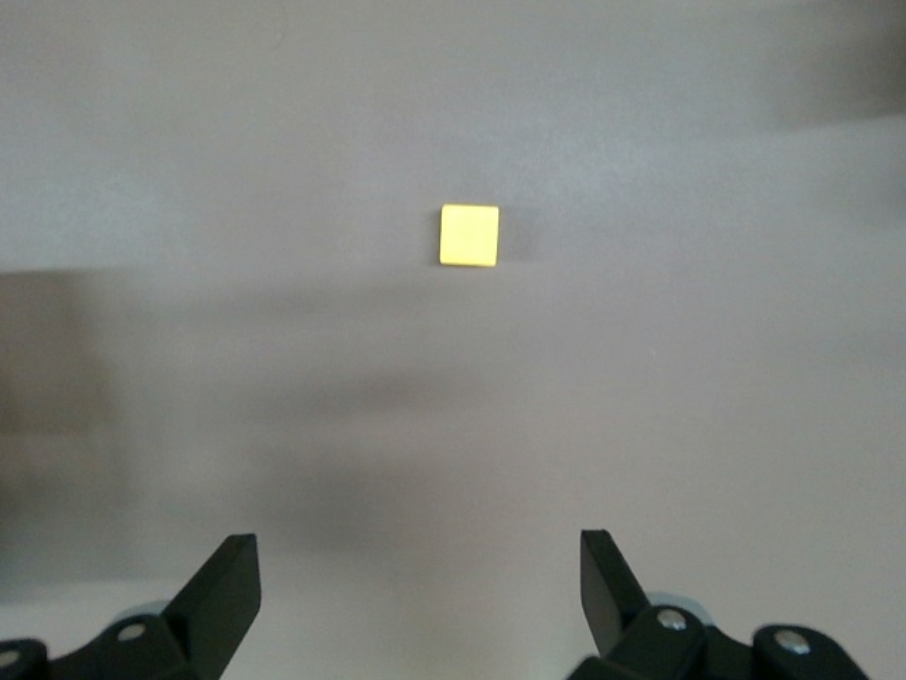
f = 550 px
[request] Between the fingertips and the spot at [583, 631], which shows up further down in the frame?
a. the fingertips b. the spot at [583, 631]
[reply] b
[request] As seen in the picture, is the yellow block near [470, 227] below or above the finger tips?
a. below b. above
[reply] b
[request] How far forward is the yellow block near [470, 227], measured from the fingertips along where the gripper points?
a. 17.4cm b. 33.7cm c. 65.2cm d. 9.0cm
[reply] b
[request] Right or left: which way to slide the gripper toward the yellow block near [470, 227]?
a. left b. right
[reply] b
